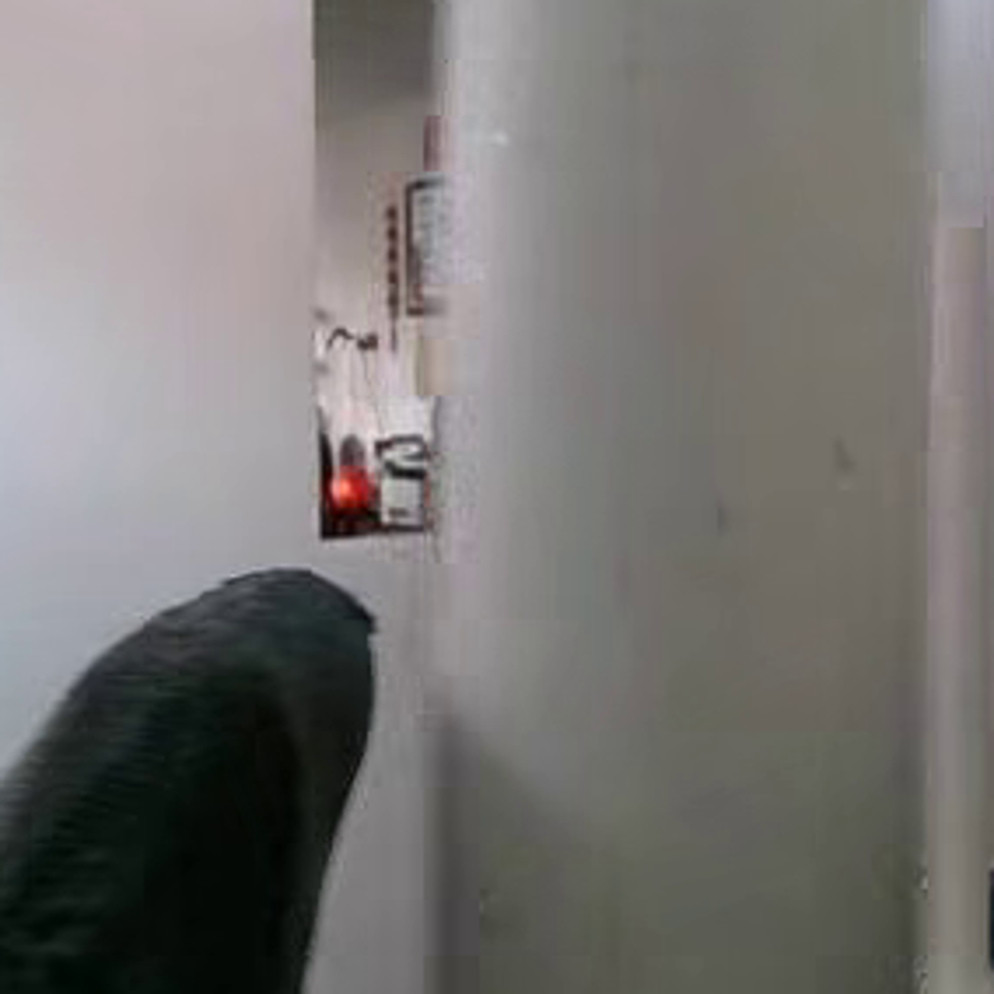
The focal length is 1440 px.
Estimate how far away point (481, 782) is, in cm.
8.8
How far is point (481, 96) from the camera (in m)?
0.089
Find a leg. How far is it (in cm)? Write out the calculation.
Location: (677, 453)
Edge pixels: (452, 448), (925, 454)
Apparent size = sqrt((925 - 452)**2 + (454 - 448)**2) = 473 px
Physical size ~ 2.9 cm
Distance from the camera = focal length * physical size / apparent size = 1440 * 2.9 / 473 = 8.8 cm
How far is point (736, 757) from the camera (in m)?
0.082
